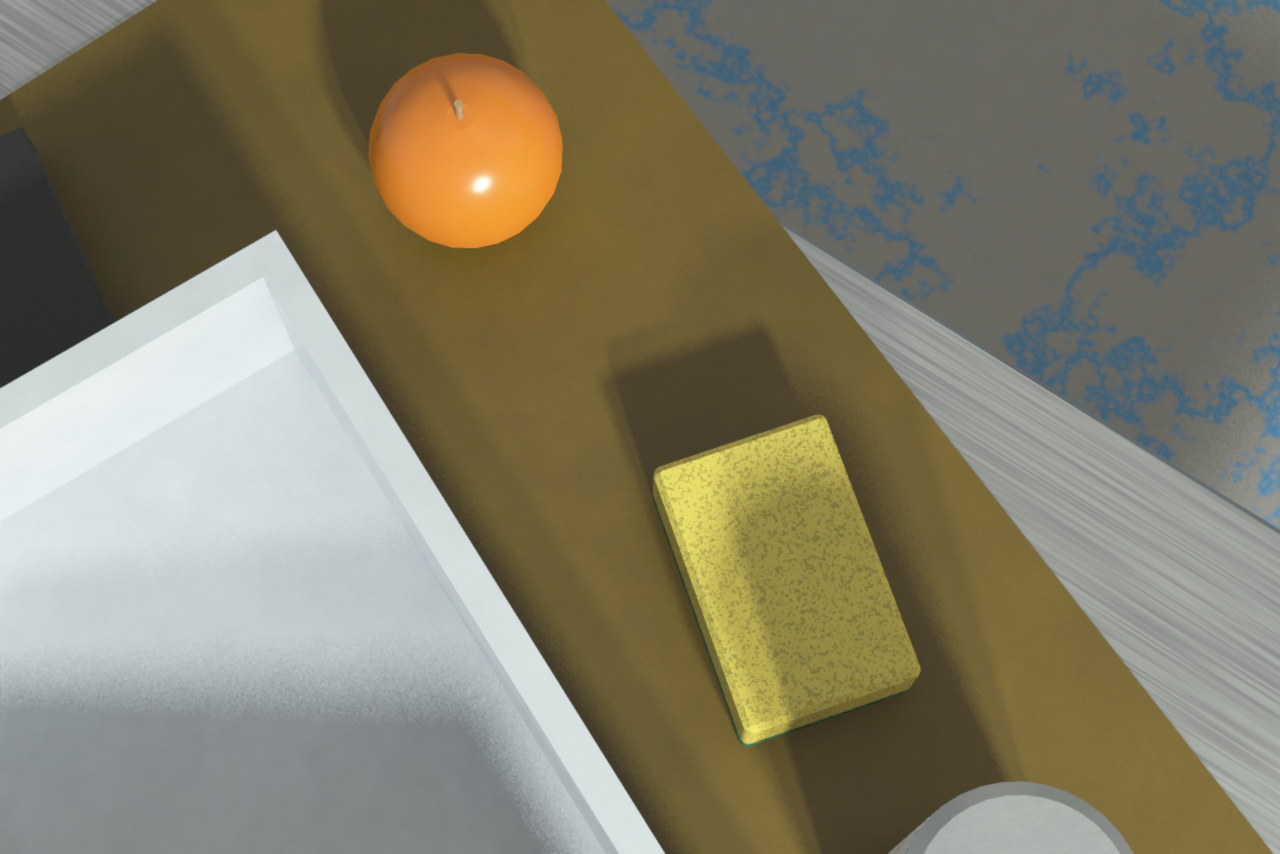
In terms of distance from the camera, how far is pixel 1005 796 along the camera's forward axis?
62.4 centimetres

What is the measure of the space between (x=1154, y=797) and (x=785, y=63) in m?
0.861

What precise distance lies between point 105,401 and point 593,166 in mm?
182

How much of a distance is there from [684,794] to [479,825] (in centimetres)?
6.4

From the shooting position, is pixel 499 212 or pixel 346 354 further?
pixel 499 212

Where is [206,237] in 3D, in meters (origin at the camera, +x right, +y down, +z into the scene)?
(-0.143, -0.063, 0.792)

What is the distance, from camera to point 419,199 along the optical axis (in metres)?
0.749

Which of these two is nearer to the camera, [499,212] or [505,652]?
[505,652]

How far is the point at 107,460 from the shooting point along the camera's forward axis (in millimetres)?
769

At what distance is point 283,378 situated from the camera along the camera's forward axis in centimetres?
77.6

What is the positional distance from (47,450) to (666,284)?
0.205 meters

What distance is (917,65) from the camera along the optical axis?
5.023 feet

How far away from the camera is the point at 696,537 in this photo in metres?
0.733

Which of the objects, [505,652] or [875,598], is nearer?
[505,652]

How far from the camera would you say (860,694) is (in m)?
0.722

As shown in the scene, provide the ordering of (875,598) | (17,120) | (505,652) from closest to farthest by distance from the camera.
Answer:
(505,652)
(875,598)
(17,120)

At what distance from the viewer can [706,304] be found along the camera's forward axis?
0.787m

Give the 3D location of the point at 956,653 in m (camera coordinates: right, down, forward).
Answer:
(0.100, 0.072, 0.757)

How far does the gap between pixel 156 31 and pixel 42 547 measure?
182 mm

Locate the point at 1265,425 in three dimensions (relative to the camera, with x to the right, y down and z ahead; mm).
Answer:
(384, -1, 1469)

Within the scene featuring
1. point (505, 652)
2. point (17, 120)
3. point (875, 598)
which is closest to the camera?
point (505, 652)

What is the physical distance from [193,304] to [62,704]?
13.8 centimetres

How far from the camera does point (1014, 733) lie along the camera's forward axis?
2.462 ft
